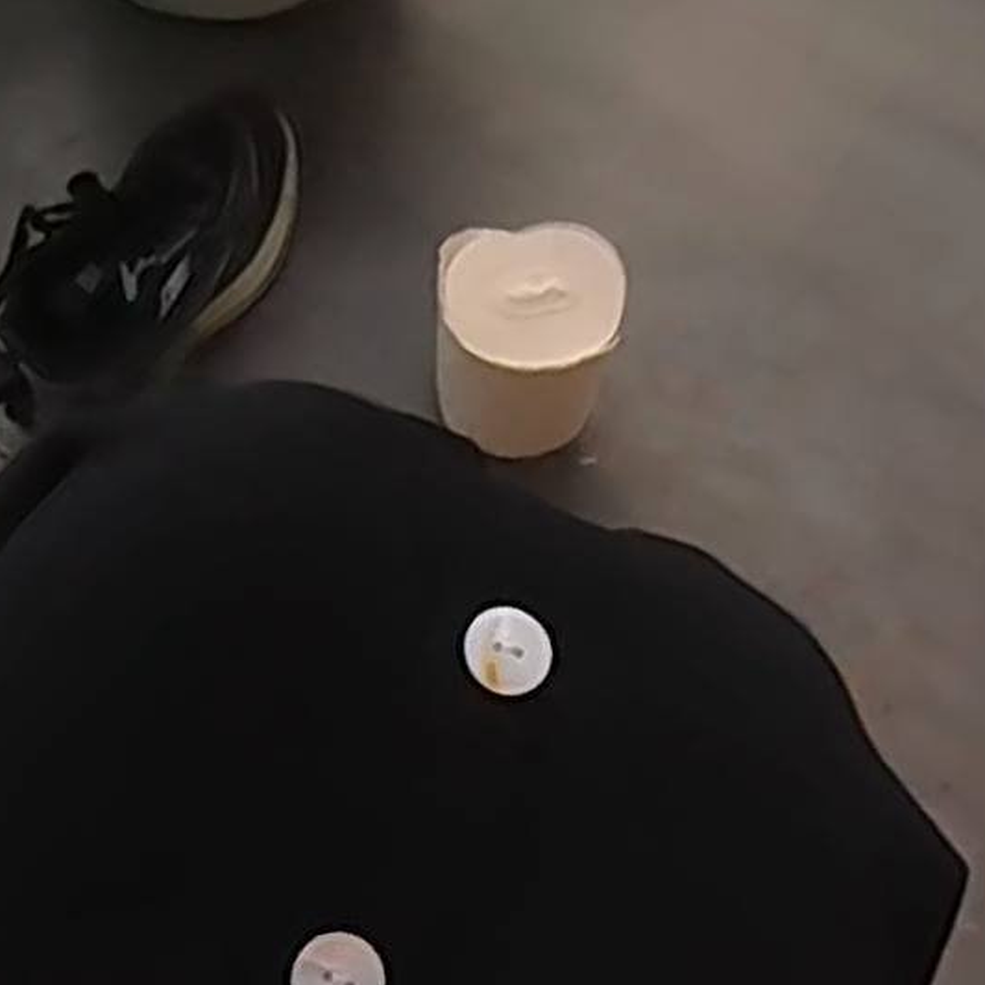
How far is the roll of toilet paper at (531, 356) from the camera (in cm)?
75.0
